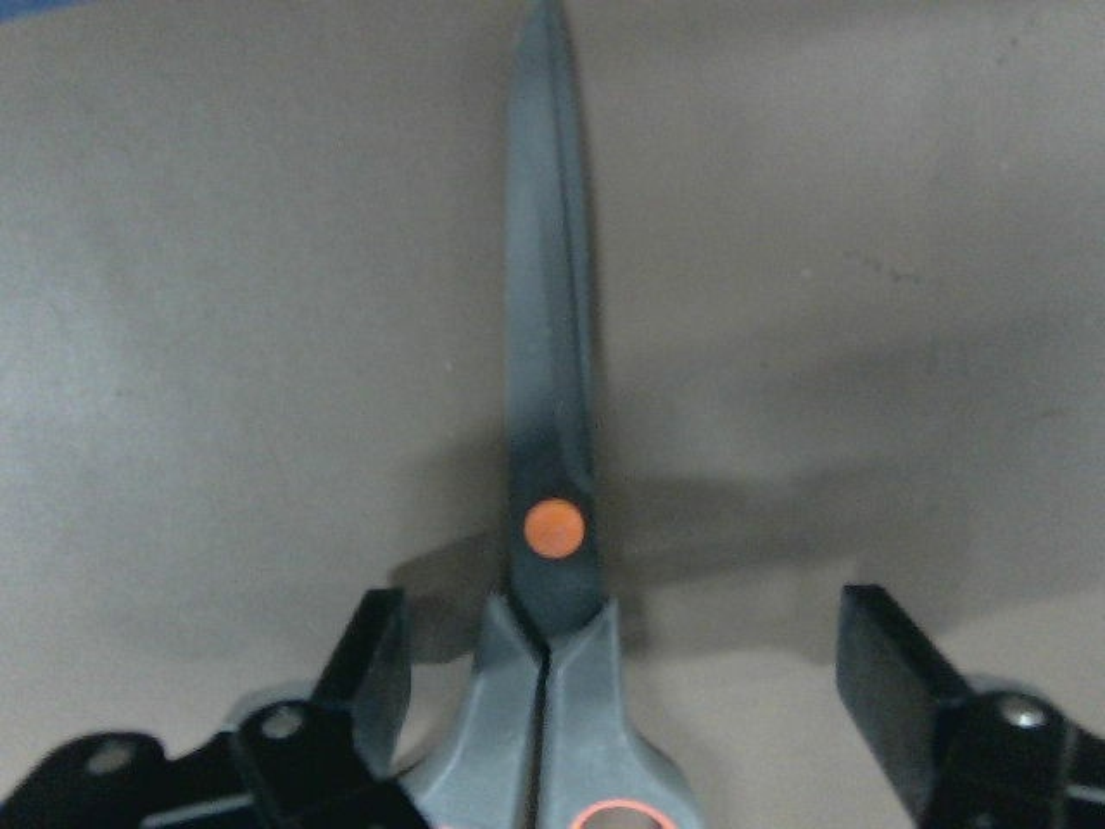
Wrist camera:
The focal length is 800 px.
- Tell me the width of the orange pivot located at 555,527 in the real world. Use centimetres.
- I'd put it at 1.0 centimetres.
